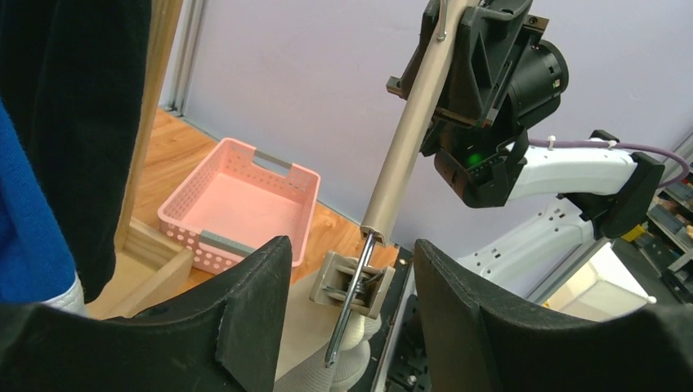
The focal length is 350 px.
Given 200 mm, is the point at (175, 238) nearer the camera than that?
No
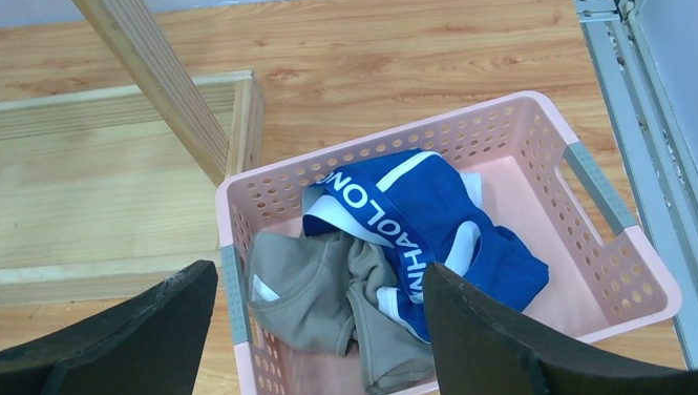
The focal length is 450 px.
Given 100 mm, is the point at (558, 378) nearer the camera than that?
Yes
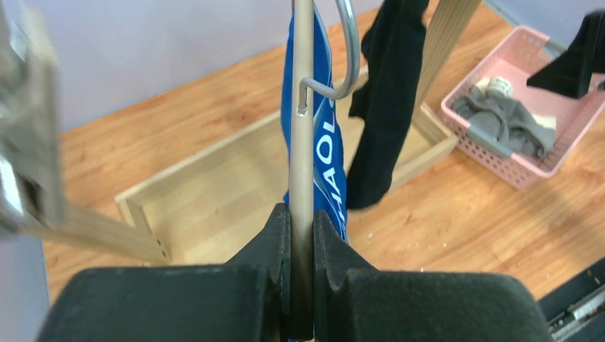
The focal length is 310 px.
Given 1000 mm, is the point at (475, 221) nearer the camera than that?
Yes
